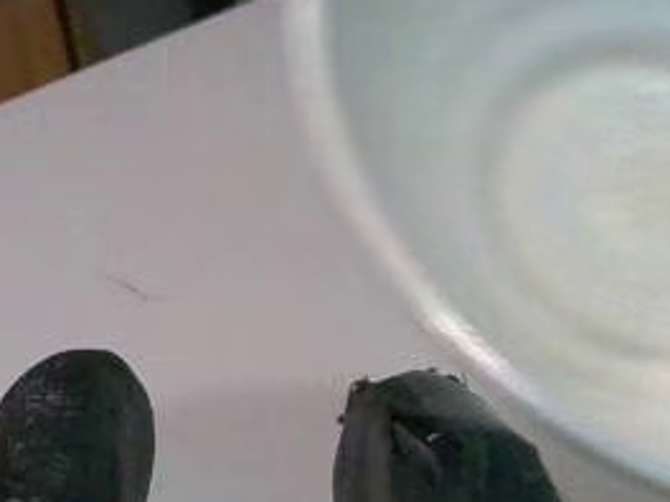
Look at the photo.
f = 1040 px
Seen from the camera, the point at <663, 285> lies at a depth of 7.4 inches.
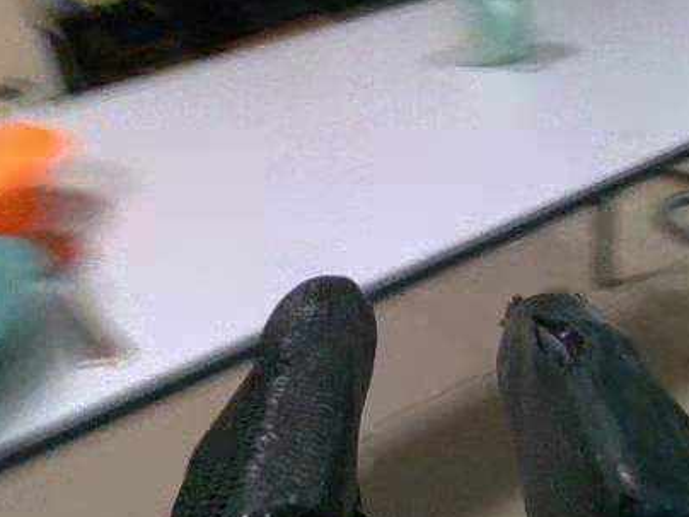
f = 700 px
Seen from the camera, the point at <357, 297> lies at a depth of 3.7 inches.
